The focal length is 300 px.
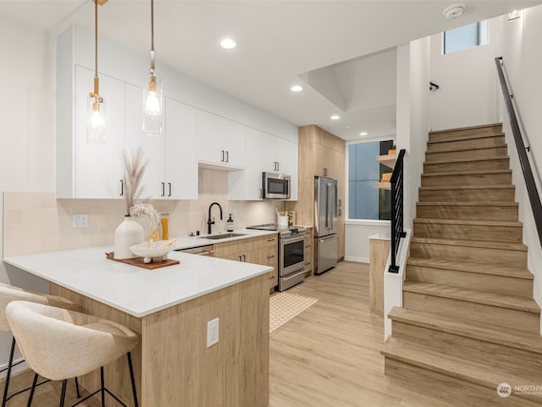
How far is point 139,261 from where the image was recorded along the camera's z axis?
198 centimetres

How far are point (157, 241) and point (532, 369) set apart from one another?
2.59 metres

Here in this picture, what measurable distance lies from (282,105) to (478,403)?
3.82 m

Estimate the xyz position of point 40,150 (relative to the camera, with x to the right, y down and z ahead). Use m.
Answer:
(-1.92, -0.44, 2.42)

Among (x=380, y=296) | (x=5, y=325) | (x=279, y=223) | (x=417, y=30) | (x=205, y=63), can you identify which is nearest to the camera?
(x=5, y=325)

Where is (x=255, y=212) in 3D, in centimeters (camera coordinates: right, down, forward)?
(-26, 15, 502)

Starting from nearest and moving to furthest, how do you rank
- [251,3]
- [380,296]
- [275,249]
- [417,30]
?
[251,3] < [417,30] < [380,296] < [275,249]

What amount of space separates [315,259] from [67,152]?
406cm

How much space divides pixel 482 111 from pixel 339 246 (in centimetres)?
346

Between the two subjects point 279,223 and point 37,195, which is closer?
point 37,195

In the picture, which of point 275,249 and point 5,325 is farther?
point 275,249

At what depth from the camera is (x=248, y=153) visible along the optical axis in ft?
14.0

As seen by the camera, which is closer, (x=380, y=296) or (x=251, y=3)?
(x=251, y=3)

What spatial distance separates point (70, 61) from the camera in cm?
233

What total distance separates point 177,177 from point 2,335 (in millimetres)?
1931

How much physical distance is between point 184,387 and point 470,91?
19.3ft

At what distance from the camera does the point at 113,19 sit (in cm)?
228

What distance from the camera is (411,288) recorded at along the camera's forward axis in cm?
256

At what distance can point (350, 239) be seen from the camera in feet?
21.8

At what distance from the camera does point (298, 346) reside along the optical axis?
274cm

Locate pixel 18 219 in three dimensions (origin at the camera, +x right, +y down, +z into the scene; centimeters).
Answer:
(-199, 13, 228)

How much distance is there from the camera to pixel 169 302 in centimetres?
127

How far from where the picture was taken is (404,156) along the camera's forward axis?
294cm
